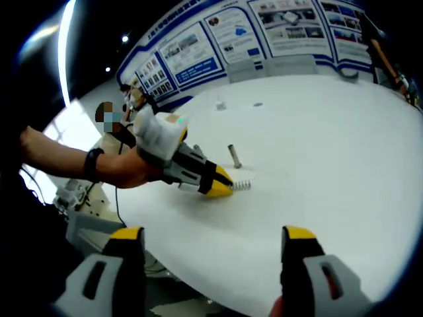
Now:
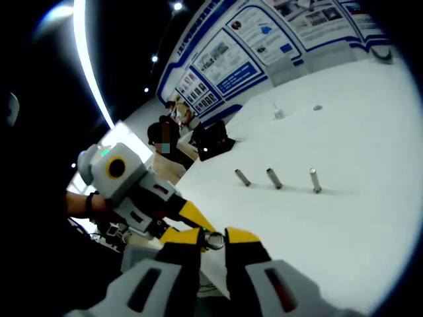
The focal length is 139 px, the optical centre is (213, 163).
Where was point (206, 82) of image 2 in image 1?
[166, 70]
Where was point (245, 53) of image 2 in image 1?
[212, 49]
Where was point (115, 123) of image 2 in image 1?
[71, 101]
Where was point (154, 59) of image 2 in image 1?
[124, 39]
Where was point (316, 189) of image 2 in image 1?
[236, 165]
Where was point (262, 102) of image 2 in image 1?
[211, 95]
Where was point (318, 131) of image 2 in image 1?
[250, 122]
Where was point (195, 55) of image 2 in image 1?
[163, 41]
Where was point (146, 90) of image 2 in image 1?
[107, 69]
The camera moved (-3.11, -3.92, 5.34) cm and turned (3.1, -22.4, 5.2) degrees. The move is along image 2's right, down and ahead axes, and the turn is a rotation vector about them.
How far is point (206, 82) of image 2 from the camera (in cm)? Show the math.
In image 1: (166, 70)
Lens distortion: too large to triangulate
Depth ≈ 264.5 cm
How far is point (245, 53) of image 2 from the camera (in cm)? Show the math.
In image 1: (212, 49)
Lens distortion: too large to triangulate
Depth ≈ 165.3 cm
